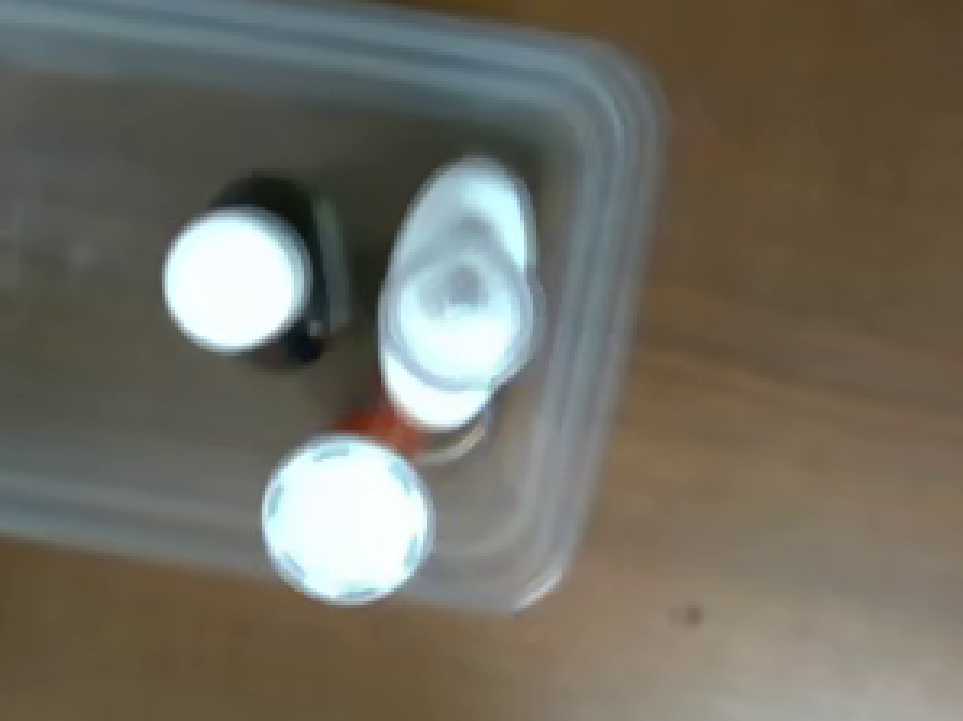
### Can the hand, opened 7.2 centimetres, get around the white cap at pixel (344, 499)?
Yes

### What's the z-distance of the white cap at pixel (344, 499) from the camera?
21.6 centimetres

